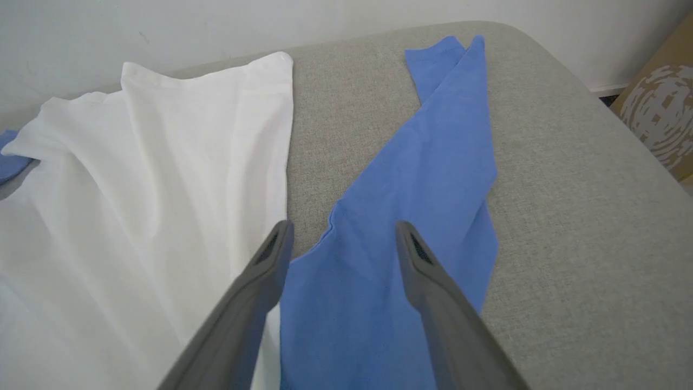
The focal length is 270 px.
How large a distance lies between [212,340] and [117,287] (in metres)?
0.16

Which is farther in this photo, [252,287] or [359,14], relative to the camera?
[359,14]

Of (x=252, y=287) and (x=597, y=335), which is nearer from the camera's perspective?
(x=252, y=287)

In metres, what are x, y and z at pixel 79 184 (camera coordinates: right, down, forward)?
(-0.212, -0.007, 0.205)

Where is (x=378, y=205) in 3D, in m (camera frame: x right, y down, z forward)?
(0.023, 0.009, 0.187)

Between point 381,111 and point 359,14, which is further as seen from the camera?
point 359,14

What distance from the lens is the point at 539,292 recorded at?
0.16m

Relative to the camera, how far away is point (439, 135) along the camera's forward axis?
0.706 ft

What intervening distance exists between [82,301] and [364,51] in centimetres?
34.1

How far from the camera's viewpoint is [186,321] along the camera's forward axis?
15.1 cm

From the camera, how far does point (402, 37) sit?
334 mm

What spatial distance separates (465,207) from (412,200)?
0.116 ft

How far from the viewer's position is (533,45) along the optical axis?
1.034ft

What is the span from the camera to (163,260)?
17.1 cm

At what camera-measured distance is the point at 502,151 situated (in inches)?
8.46

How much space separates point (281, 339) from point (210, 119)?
20.5cm

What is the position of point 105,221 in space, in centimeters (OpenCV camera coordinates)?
(-17.4, 2.1, 18.8)

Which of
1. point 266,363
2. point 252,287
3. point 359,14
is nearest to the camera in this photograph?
point 252,287

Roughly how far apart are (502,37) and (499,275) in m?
0.31

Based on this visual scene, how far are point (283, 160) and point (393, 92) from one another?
0.426 feet

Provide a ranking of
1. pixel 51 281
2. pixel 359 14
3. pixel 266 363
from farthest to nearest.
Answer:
1. pixel 359 14
2. pixel 51 281
3. pixel 266 363

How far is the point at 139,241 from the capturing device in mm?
178

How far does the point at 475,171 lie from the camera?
195mm
